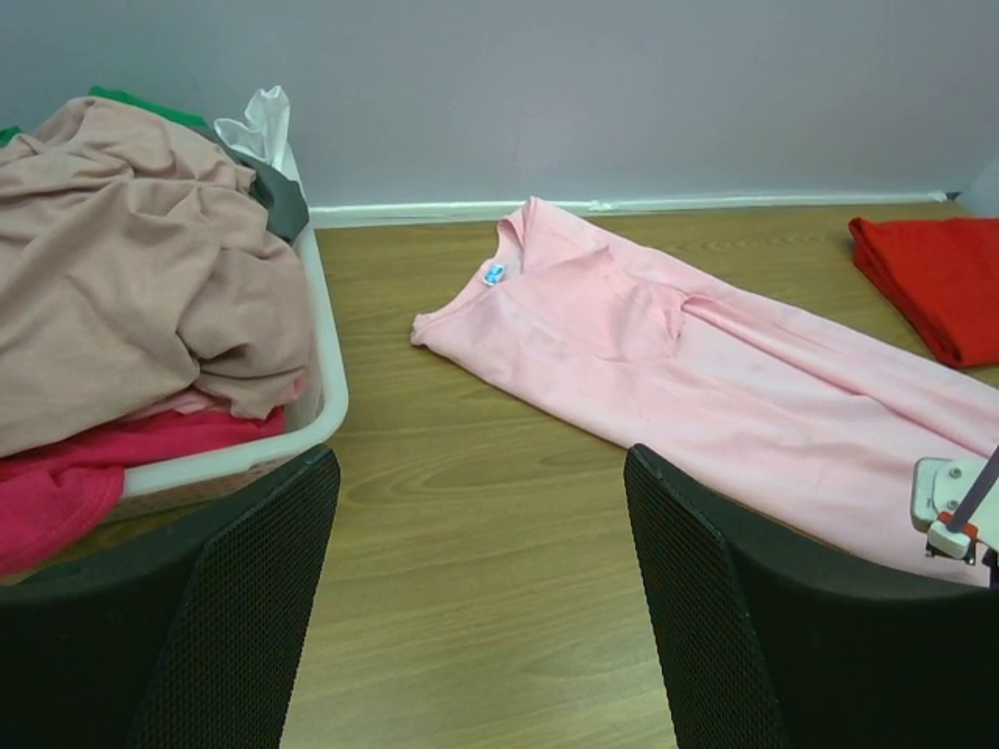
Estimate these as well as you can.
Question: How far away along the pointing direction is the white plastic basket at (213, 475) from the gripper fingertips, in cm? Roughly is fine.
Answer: Something like 10 cm.

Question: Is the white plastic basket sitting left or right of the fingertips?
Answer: Left!

